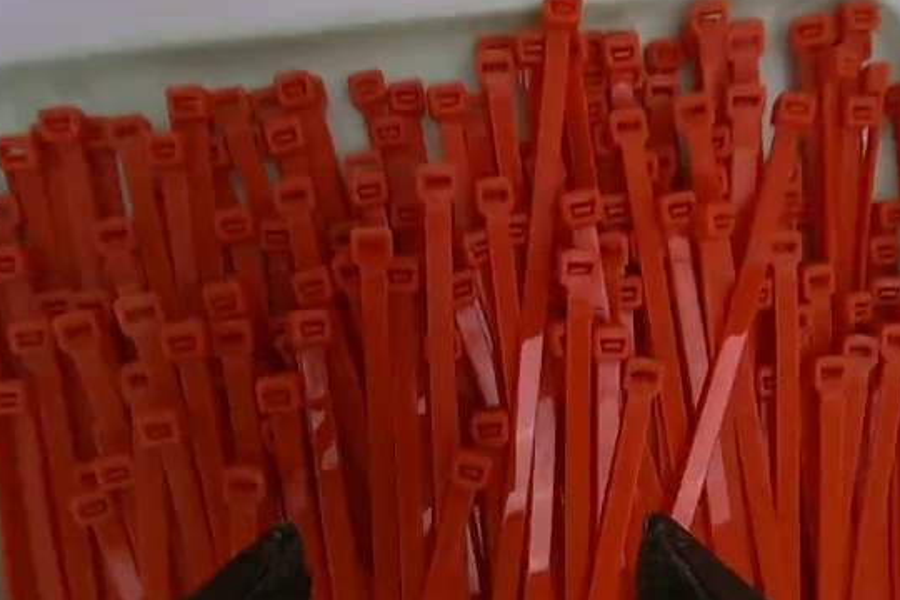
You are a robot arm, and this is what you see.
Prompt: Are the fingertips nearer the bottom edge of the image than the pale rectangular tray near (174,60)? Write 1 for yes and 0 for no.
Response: 1.

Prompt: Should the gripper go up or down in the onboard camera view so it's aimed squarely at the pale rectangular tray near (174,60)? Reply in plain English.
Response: Go up.

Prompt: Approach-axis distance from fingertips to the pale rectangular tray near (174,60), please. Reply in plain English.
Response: I'd say 4.0 inches.

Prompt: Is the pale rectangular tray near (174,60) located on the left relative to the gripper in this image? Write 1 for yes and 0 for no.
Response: 1

